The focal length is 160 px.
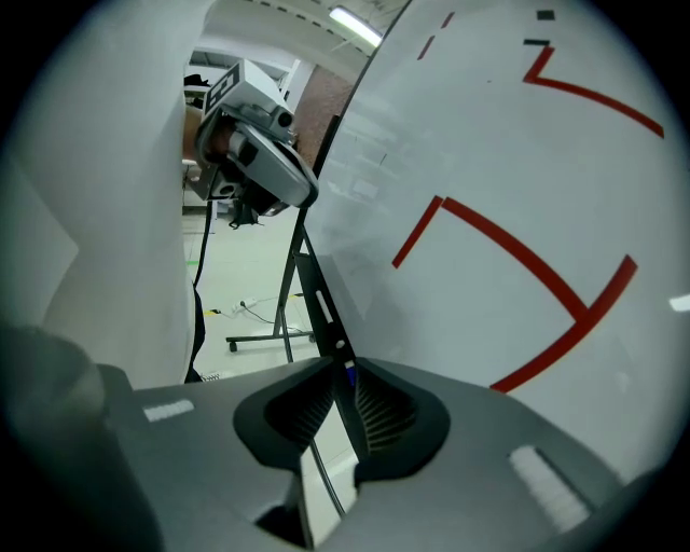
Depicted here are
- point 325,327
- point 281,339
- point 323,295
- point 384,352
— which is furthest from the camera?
point 281,339

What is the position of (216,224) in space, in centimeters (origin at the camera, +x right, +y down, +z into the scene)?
(-136.7, -53.4, 140.4)

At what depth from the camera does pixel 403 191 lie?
16.0 centimetres

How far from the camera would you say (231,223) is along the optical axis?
1.468 meters

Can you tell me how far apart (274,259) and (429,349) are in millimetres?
1497

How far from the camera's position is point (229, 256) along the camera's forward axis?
1.223 m

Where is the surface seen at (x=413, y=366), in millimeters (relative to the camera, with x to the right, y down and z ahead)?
(64, 87, 137)

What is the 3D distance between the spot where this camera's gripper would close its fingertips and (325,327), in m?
0.144

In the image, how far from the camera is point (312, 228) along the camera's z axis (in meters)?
0.392

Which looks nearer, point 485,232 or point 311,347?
point 485,232

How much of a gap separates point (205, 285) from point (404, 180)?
4.380 ft

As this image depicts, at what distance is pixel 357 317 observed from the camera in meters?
0.219

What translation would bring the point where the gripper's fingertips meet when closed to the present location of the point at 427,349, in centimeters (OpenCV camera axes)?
(7.9, 1.3, 2.1)

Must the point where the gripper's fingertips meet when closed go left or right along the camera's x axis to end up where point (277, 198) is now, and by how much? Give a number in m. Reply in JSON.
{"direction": "left", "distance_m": 0.069}

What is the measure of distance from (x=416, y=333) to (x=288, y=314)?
1.097 metres

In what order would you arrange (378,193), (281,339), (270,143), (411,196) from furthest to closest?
(281,339) → (378,193) → (411,196) → (270,143)

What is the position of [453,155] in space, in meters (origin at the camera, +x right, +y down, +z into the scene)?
(0.095, -0.106, 0.109)

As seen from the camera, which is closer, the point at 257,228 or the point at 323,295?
the point at 323,295

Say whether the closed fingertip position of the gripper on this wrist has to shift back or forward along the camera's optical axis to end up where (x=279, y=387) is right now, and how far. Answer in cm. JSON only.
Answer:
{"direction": "back", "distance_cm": 5.2}

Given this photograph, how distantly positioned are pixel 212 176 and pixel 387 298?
23.6 cm

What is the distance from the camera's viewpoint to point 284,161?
11.5 centimetres

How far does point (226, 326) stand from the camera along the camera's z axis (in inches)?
32.95

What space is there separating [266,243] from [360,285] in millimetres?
1589

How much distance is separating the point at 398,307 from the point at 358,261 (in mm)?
91

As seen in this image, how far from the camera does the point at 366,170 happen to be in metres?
0.217

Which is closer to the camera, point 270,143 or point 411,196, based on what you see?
point 270,143

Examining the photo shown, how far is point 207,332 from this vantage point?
0.751 m
